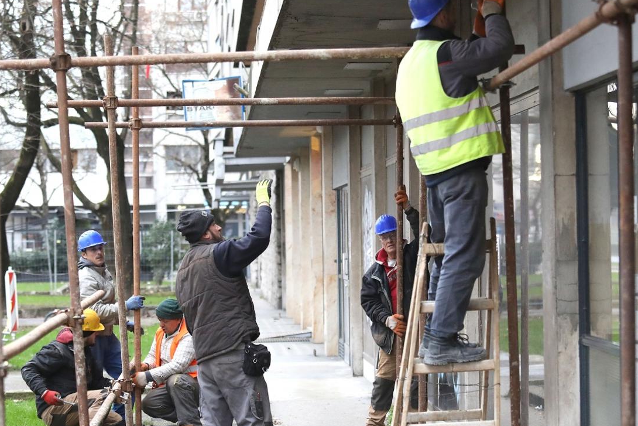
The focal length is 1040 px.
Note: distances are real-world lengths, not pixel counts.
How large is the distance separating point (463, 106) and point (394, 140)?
5644 millimetres

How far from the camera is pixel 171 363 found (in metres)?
8.35

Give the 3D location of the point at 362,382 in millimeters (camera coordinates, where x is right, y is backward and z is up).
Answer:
(518, -12435, -2043)

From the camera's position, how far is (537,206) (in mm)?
5928

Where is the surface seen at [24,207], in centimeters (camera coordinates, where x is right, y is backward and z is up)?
(-1414, -4990, 28)

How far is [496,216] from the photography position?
22.4 ft

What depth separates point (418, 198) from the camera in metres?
8.98

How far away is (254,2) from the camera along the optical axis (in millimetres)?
14694

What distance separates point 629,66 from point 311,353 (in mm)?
13013

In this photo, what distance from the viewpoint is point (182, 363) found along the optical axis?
27.5 ft

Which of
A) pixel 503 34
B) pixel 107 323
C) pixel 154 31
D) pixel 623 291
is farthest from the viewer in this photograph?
pixel 154 31

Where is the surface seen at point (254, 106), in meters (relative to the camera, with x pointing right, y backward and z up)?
(-0.76, -12.27, 1.25)

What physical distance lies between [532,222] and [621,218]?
275 centimetres

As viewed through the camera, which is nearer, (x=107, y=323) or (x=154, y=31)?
(x=107, y=323)

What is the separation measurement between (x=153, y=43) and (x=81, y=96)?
12.2 meters

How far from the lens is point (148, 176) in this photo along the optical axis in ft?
215

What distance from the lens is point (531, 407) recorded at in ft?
19.9

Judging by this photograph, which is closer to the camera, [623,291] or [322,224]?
[623,291]

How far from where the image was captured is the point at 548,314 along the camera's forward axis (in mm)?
5471

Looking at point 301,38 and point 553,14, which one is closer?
point 553,14

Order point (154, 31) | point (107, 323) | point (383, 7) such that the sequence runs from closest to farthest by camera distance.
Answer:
point (383, 7)
point (107, 323)
point (154, 31)

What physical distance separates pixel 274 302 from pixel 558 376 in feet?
79.1

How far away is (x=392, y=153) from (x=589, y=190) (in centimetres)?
525
